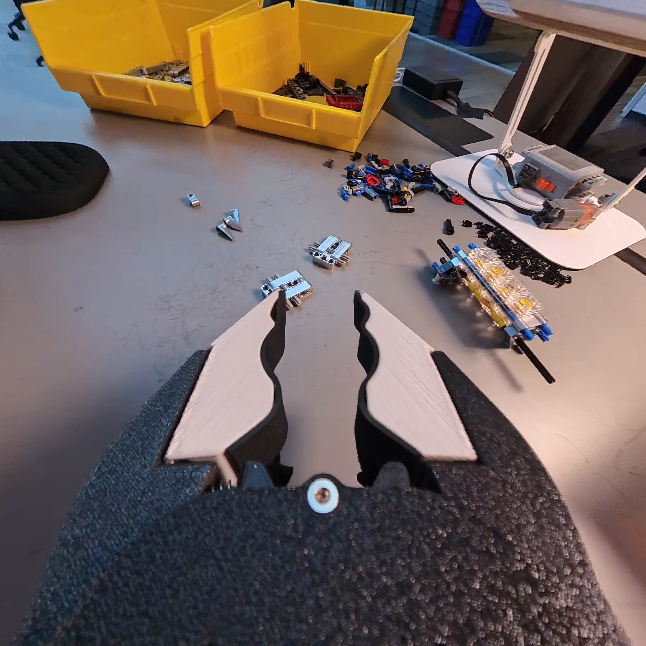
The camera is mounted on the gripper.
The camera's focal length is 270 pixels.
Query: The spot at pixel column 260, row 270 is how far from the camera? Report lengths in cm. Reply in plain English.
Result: From where the picture was taken, the spot at pixel column 260, row 270 is about 25.0 cm away.
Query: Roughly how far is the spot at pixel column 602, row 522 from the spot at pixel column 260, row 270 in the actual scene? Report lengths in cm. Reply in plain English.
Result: The direct distance between the spot at pixel column 602, row 522 and the spot at pixel column 260, row 270 works out to 28.7 cm.
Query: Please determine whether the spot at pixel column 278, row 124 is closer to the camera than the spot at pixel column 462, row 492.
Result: no
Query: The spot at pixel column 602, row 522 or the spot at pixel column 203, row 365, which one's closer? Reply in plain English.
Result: Of the spot at pixel column 203, row 365 and the spot at pixel column 602, row 522, nearest the camera position is the spot at pixel column 203, row 365.
